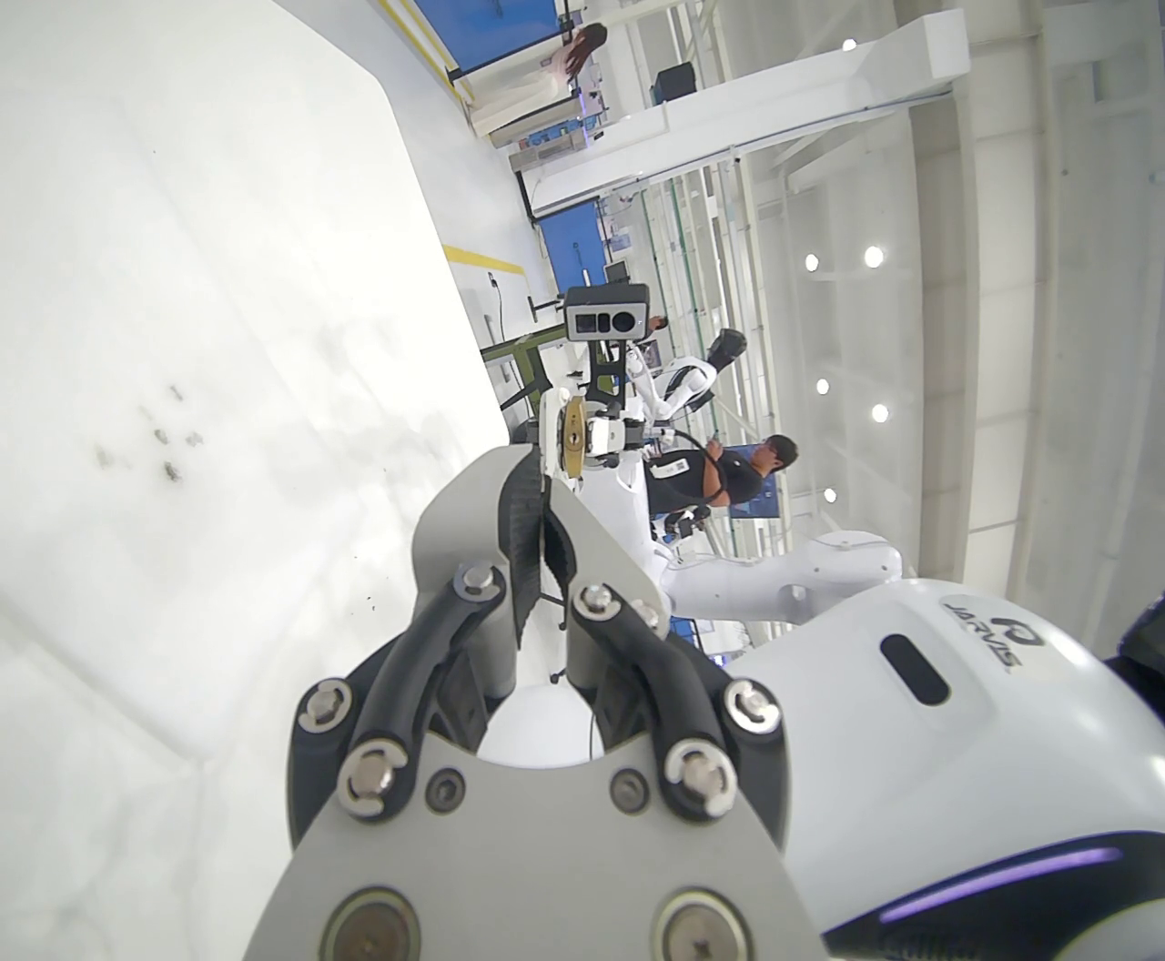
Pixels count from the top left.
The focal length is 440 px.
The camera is 23.5 cm above the table.
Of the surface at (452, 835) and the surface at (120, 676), the surface at (452, 835) is higher.
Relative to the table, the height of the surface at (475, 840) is 20.5 cm.
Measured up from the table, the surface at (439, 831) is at 20.0 cm.
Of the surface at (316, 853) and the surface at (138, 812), the surface at (138, 812) is lower.
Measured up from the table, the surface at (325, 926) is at 19.0 cm.
